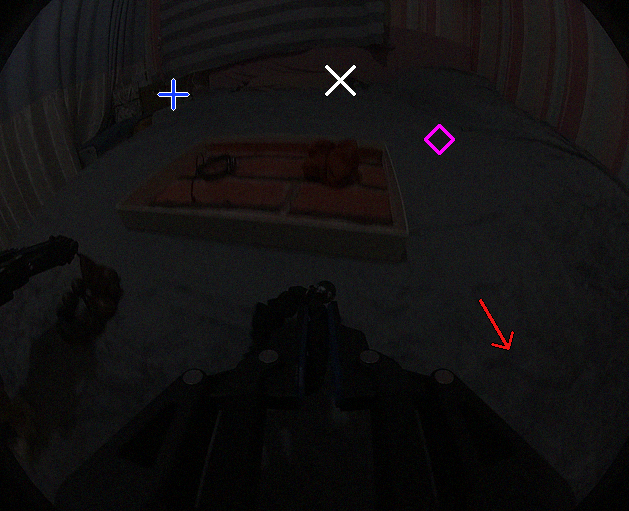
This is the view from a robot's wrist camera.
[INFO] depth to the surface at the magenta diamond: 503 millimetres
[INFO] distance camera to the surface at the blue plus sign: 1532 millimetres
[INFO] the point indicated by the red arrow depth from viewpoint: 132 millimetres
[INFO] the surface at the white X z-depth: 1294 millimetres
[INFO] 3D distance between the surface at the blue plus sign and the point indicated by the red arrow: 2438 millimetres
